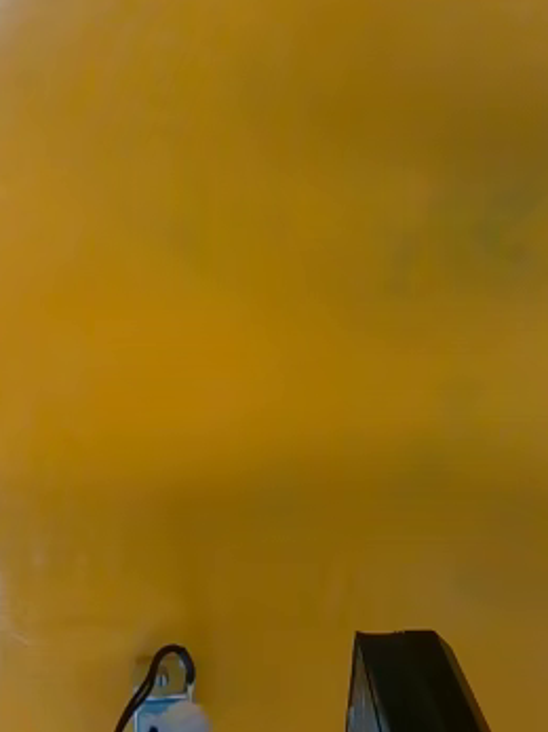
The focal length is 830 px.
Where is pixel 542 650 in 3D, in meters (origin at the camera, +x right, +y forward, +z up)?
(0.052, 0.175, -0.055)

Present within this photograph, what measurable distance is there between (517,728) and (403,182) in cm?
11.5

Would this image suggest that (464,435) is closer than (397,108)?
No

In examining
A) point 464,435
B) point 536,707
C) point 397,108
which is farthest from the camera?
point 536,707

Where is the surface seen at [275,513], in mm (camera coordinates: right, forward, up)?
(0, 157, -27)

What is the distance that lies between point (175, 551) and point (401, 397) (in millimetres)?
50

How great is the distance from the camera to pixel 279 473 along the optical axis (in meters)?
0.154

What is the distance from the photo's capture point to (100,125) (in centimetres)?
12.8

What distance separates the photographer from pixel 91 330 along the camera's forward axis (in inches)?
5.48

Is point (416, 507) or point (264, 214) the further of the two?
point (416, 507)

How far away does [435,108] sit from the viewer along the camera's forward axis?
13.4 cm

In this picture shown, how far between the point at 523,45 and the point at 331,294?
50 millimetres

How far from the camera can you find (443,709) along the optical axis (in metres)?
0.094

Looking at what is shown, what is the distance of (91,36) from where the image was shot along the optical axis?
0.402 feet

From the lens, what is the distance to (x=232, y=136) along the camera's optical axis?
131 millimetres

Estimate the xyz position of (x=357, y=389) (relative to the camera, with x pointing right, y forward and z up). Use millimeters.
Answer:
(14, 150, -4)

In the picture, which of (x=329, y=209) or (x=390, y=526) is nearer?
(x=329, y=209)

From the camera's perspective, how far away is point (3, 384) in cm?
14.1

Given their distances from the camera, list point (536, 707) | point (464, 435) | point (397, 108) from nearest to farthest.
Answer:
point (397, 108) → point (464, 435) → point (536, 707)

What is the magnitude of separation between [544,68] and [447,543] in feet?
0.284

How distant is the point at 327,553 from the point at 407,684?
6.4 centimetres

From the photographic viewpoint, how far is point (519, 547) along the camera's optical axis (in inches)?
6.54

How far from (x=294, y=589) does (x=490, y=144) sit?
8.8 cm
